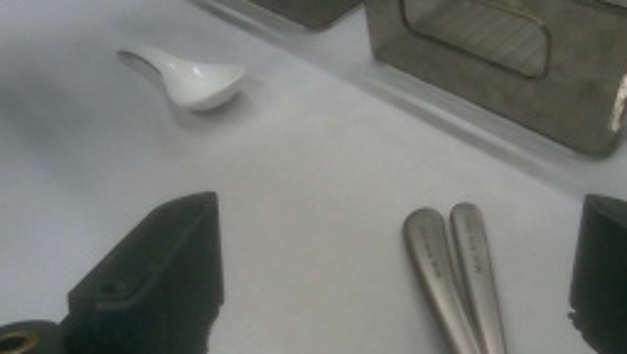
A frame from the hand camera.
Tell me if pixel 57,251 is farther away than the metal handles located at 468,288.

Yes.

Which of pixel 350,335 or pixel 217,180 is the shorter distance from the camera?

Pixel 350,335.

So how far away from us is pixel 175,50 in this picture?

About 37.0 centimetres.

What's the distance to pixel 379,38 from the camera position?

About 30.5 centimetres.

How much distance separates the camera from pixel 274,89?

About 32.0 centimetres.

What's the range from the camera to pixel 606,11?

About 18.8 centimetres.

What's the straight distance from the metal handles located at 468,288 over to pixel 379,38?

About 16.2 centimetres.

